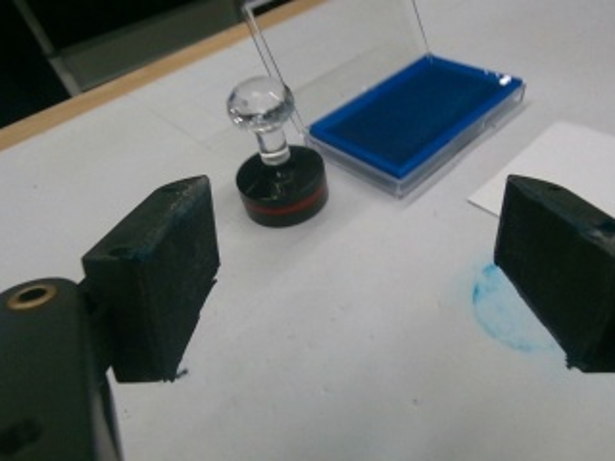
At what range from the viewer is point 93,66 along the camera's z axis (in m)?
1.54

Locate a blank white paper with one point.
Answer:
(602, 173)

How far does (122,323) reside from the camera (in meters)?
0.08

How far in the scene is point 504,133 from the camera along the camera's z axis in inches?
10.69

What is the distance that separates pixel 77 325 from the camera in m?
0.07

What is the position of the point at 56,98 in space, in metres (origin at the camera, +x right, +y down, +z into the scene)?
(-0.875, -0.462, 1.508)

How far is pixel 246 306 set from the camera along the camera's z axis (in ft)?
0.68

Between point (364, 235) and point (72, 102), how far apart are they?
0.39 metres

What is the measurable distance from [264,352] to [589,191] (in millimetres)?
195

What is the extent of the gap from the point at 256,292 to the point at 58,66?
159.6cm

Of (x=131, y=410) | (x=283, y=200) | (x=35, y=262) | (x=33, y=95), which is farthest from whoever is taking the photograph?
(x=33, y=95)

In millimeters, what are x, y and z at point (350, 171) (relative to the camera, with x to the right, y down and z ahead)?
(28, -37, 263)

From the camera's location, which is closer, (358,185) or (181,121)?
(358,185)

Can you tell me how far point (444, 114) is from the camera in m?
0.27

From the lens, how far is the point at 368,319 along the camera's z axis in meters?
0.19

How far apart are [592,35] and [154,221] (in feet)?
1.38

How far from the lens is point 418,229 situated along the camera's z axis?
0.22 meters

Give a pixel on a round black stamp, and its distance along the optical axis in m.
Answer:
[281, 181], 0.236 m

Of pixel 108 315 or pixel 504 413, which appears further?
pixel 504 413
